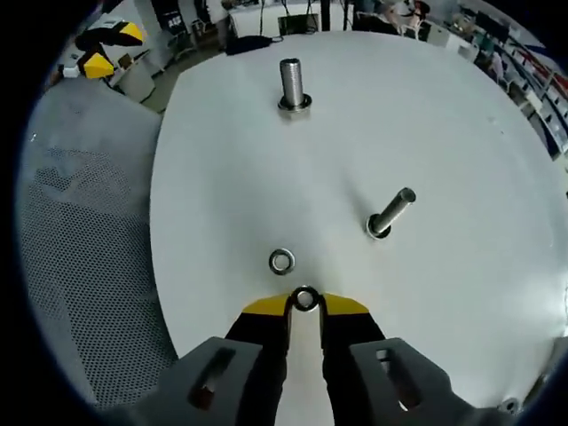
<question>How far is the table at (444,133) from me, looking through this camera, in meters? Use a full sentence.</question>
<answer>The distance between the lens and the table at (444,133) is 0.168 meters.</answer>
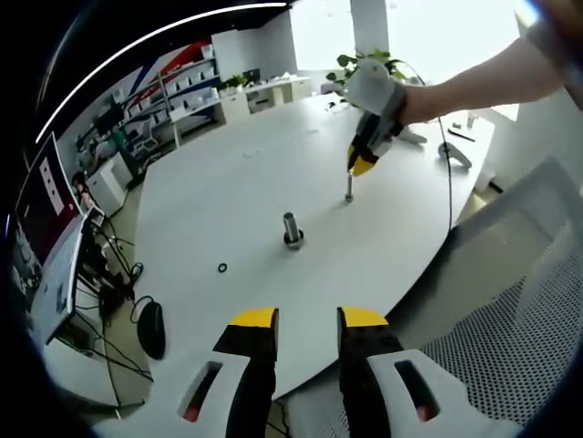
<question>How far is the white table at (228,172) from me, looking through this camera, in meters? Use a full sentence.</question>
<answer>The distance between the lens and the white table at (228,172) is 0.541 meters.</answer>
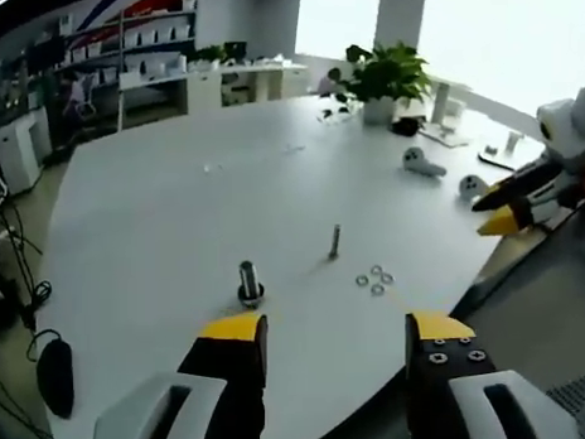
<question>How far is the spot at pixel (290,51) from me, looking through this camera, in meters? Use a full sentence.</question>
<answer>The distance between the lens and the spot at pixel (290,51) is 3.916 meters.</answer>
